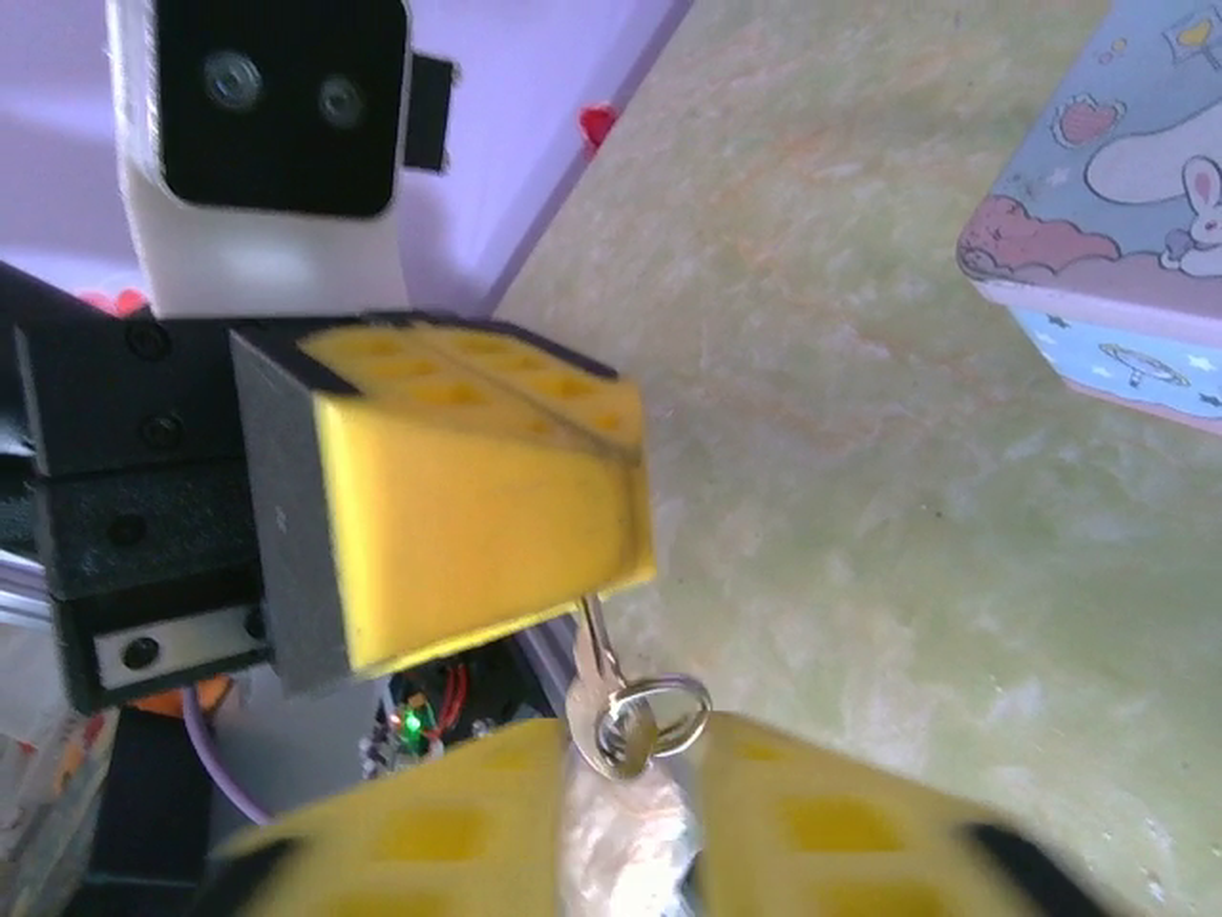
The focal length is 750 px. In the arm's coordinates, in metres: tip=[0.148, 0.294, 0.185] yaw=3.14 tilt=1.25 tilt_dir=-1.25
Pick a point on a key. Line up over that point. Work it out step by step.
Key: at (602, 660)
Spot straight below the gripper: (630, 751)
Gap right in the picture ≈ -0.001 m
Gap up in the picture ≈ 0.011 m
Picture right, in the arm's axes = (cos(yaw), sin(yaw)) = (cos(3.14), sin(3.14)) = (-1.000, 0.002)
Picture up, in the arm's axes = (-sin(yaw), cos(yaw)) = (-0.002, -1.000)
Move = gap right * picture right + gap up * picture up = -0.001 * (-1.000, 0.002) + 0.011 * (-0.002, -1.000) = (0.001, -0.011) m
Target = tip + move = (0.148, 0.294) + (0.001, -0.011) = (0.149, 0.283) m
Length of the move = sqrt(0.001^2 + (-0.011)^2) = 0.011 m
Lined up already (within 0.02 m)? 0.011 < 0.02, so yes
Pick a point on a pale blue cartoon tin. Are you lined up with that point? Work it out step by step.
Pale blue cartoon tin: at (1127, 230)
Spot straight below the gripper: (630, 751)
Gap right in the picture ≈ 0.081 m
Gap up in the picture ≈ 0.124 m
Picture right, in the arm's axes = (cos(yaw), sin(yaw)) = (cos(3.14), sin(3.14)) = (-1.000, 0.002)
Picture up, in the arm's axes = (-sin(yaw), cos(yaw)) = (-0.002, -1.000)
Move = gap right * picture right + gap up * picture up = 0.081 * (-1.000, 0.002) + 0.124 * (-0.002, -1.000) = (-0.081, -0.124) m
Target = tip + move = (0.148, 0.294) + (-0.081, -0.124) = (0.067, 0.170) m
Length of the move = sqrt((-0.081)^2 + (-0.124)^2) = 0.148 m
Lined up (within 0.02 m)? 0.148 >= 0.02, so no
